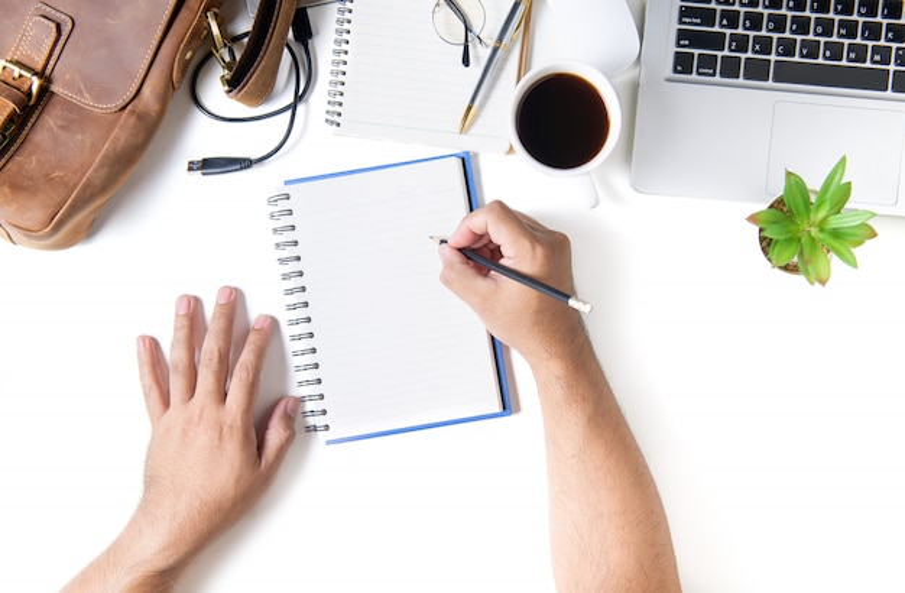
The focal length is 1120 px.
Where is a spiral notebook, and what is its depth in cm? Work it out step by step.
Location: (383, 301)
Edges: (354, 171), (409, 428)
Size in the image = sqrt((409 - 354)^2 + (428 - 171)^2) = 263 px
Physical size ≈ 20.8 cm
Distance = focal length * physical size / size in the image = 1120 * 20.8 / 263 = 88.6 cm
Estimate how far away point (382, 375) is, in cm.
88.5
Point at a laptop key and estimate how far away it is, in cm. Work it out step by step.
Location: (830, 75)
Edges: (774, 70), (888, 80)
Size in the image = sqrt((888 - 774)^2 + (80 - 70)^2) = 114 px
Physical size ≈ 8.5 cm
Distance = focal length * physical size / size in the image = 1120 * 8.5 / 114 = 83.5 cm
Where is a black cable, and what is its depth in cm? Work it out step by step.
Location: (291, 107)
Edges: (204, 174), (310, 22)
Size in the image = sqrt((310 - 204)^2 + (174 - 22)^2) = 185 px
Physical size ≈ 14.4 cm
Distance = focal length * physical size / size in the image = 1120 * 14.4 / 185 = 87.2 cm
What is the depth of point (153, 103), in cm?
82.3
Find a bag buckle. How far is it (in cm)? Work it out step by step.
Location: (221, 49)
Edges: (211, 10), (229, 90)
Size in the image = sqrt((229 - 211)^2 + (90 - 10)^2) = 82 px
Physical size ≈ 6.2 cm
Distance = focal length * physical size / size in the image = 1120 * 6.2 / 82 = 84.7 cm
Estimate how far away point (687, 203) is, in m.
0.87
